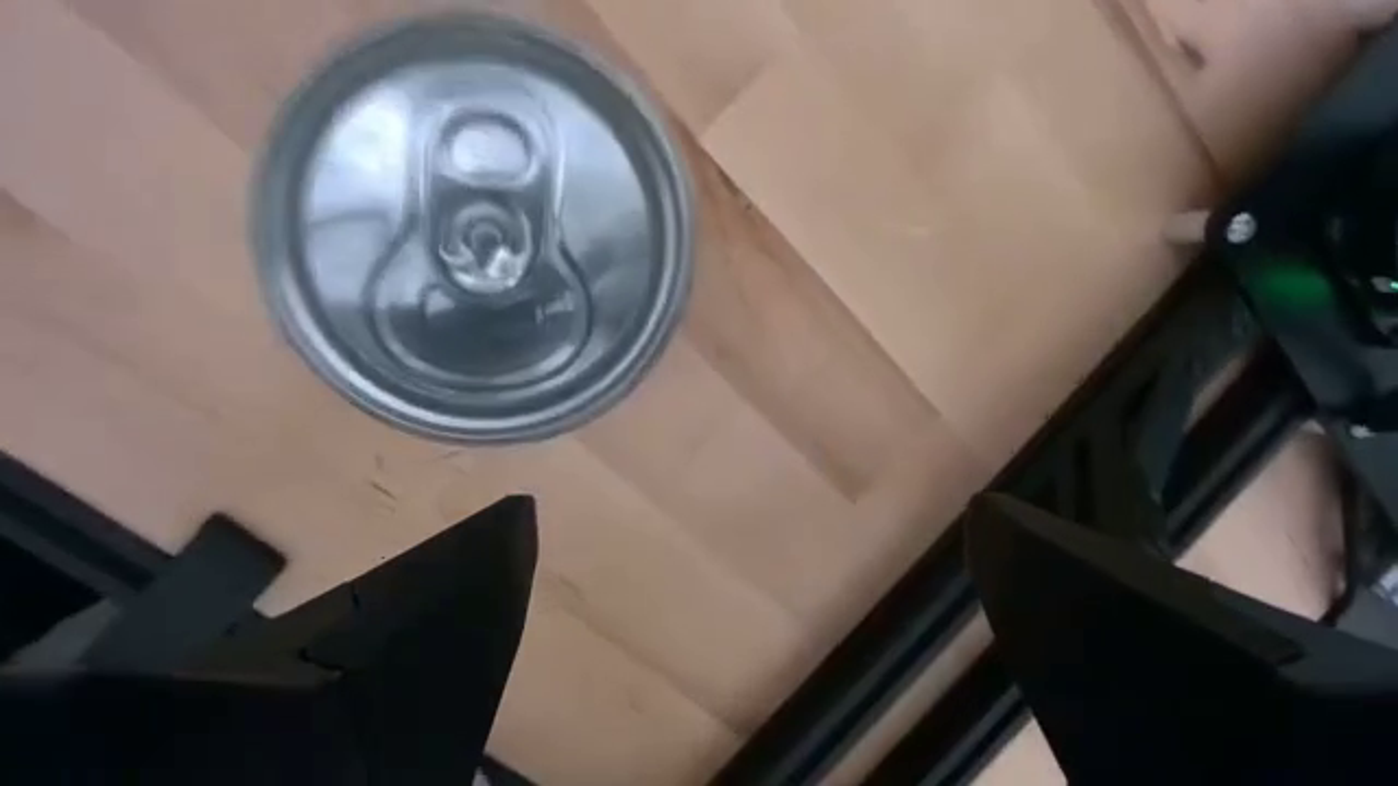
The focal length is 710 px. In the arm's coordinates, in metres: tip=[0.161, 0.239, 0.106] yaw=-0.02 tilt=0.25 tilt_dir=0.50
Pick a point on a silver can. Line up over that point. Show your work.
Silver can: pixel (472, 236)
Spot straight below the gripper: (647, 370)
Error right in the image: about -0.050 m
Error up in the image: about 0.041 m
Image right, in the arm's axes = (cos(yaw), sin(yaw)) = (cos(-0.02), sin(-0.02)) = (1.000, -0.020)
Image up, in the arm's axes = (-sin(yaw), cos(yaw)) = (0.020, 1.000)
Move = error right * image right + error up * image up = -0.050 * (1.000, -0.020) + 0.041 * (0.020, 1.000) = (-0.049, 0.042) m
Target = tip + move = (0.161, 0.239) + (-0.049, 0.042) = (0.112, 0.281) m
Distance to move = sqrt((-0.049)^2 + 0.042^2) = 0.065 m
Lined up before the move (within 0.02 m)? 0.065 >= 0.02, so no
